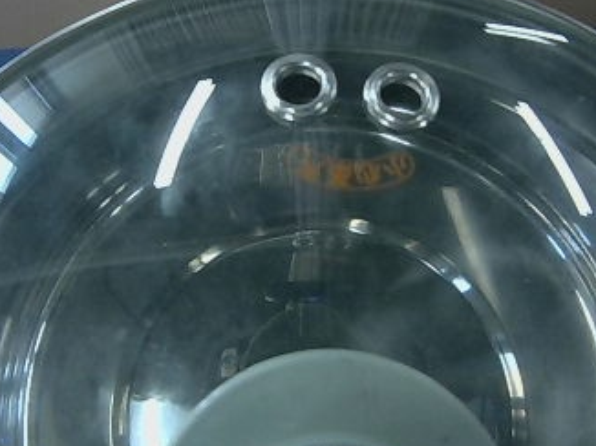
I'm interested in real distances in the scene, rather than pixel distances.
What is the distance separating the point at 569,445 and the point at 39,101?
0.608ft

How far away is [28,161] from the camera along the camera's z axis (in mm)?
200

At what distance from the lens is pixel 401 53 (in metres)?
0.19

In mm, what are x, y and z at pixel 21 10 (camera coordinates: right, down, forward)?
(-109, -84, 327)

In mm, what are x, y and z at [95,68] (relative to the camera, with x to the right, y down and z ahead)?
(-47, -36, 194)

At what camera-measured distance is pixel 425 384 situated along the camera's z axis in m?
0.15

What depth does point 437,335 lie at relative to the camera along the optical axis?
0.27 m

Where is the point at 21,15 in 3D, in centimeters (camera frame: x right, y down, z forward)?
(-10.9, -8.1, 32.7)

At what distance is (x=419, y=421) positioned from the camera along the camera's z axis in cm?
14.9

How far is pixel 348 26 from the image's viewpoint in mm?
187

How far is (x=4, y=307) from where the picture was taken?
0.724 ft

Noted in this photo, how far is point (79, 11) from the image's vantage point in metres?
0.33

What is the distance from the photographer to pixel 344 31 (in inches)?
7.34
